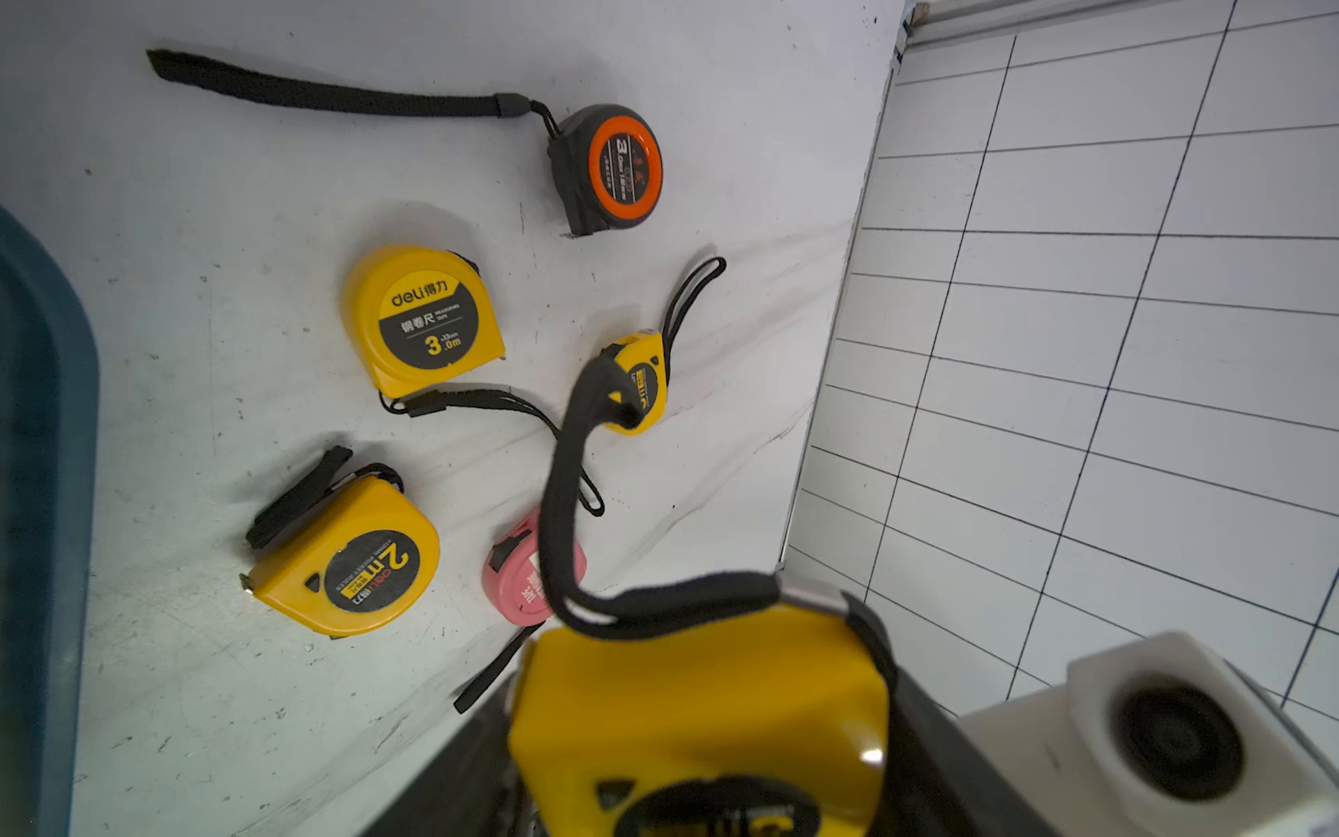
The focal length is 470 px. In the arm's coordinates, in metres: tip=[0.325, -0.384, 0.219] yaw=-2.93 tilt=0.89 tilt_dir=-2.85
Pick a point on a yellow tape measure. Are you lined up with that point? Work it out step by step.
Yellow tape measure: at (695, 726)
Where the gripper would land, going straight down: (348, 423)
Gap right in the picture ≈ -0.015 m (as if seen from straight overhead; perspective puts the point's pixel right of the landing spot)
Gap up in the picture ≈ 0.016 m (as if seen from straight overhead; perspective puts the point's pixel below the landing spot)
Picture right, in the arm's axes = (cos(yaw), sin(yaw)) = (cos(-2.93), sin(-2.93)) = (-0.978, -0.210)
Picture up, in the arm's axes = (-sin(yaw), cos(yaw)) = (0.210, -0.978)
Move = gap right × picture right + gap up × picture up = -0.015 × (-0.978, -0.210) + 0.016 × (0.210, -0.978) = (0.018, -0.012) m
Target = tip + move = (0.325, -0.384) + (0.018, -0.012) = (0.343, -0.396) m
Distance to move = √(0.018² + (-0.012)²) = 0.022 m
Lined up (within 0.02 m)? 0.022 ≥ 0.02, so no
